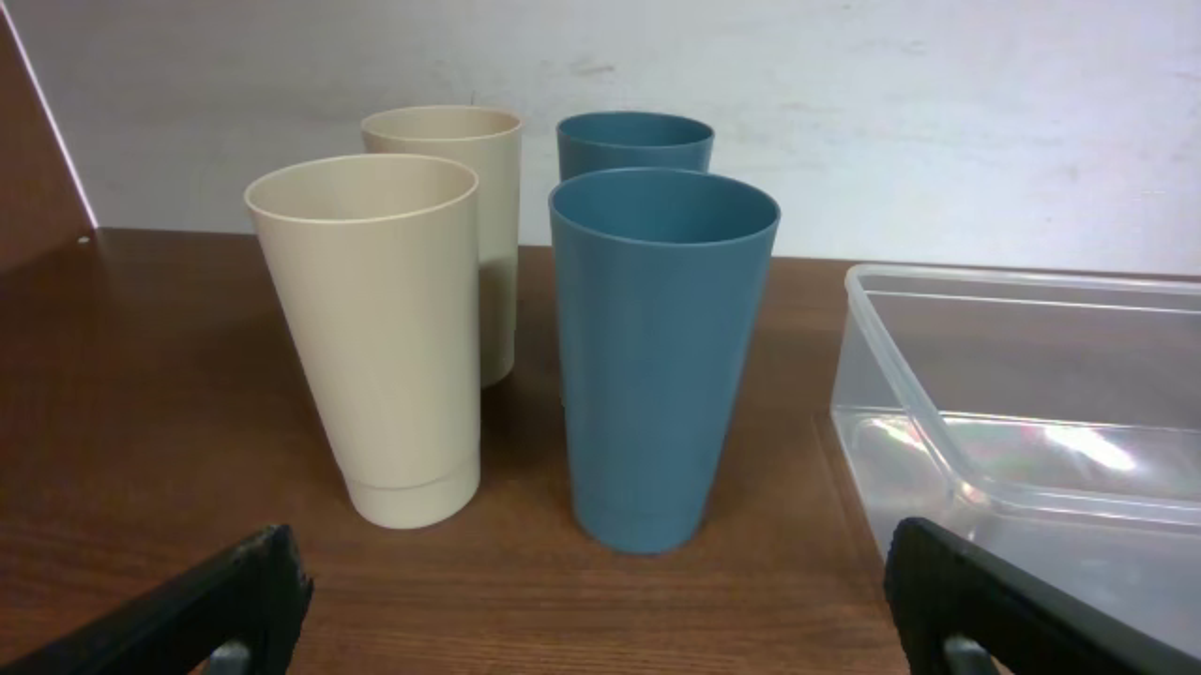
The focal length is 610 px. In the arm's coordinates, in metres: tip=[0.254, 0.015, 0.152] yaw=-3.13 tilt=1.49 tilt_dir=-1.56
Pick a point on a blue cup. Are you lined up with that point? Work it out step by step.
Blue cup: at (635, 291)
Going straight down, the gripper lands: below the image
Error right in the image ≈ 0.013 m
Error up in the image ≈ 0.126 m
Image right, in the arm's axes = (cos(yaw), sin(yaw)) = (cos(-3.13), sin(-3.13)) = (-1.000, -0.012)
Image up, in the arm's axes = (-sin(yaw), cos(yaw)) = (0.012, -1.000)
Move = error right × image right + error up × image up = 0.013 × (-1.000, -0.012) + 0.126 × (0.012, -1.000) = (-0.011, -0.126) m
Target = tip + move = (0.254, 0.015) + (-0.011, -0.126) = (0.243, -0.111) m
Distance to move = √((-0.011)² + (-0.126)²) = 0.126 m
Lined up (within 0.02 m)? 0.126 ≥ 0.02, so no
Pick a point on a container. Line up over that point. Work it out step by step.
Container: at (1016, 409)
Going straight down, the gripper lands: below the image
Error right in the image ≈ 0.272 m
Error up in the image ≈ 0.245 m
Image right, in the arm's axes = (cos(yaw), sin(yaw)) = (cos(-3.13), sin(-3.13)) = (-1.000, -0.012)
Image up, in the arm's axes = (-sin(yaw), cos(yaw)) = (0.012, -1.000)
Move = error right × image right + error up × image up = 0.272 × (-1.000, -0.012) + 0.245 × (0.012, -1.000) = (-0.269, -0.248) m
Target = tip + move = (0.254, 0.015) + (-0.269, -0.248) = (-0.015, -0.233) m
Distance to move = √((-0.269)² + (-0.248)²) = 0.366 m
Lined up before moving (within 0.02 m)? 0.366 ≥ 0.02, so no
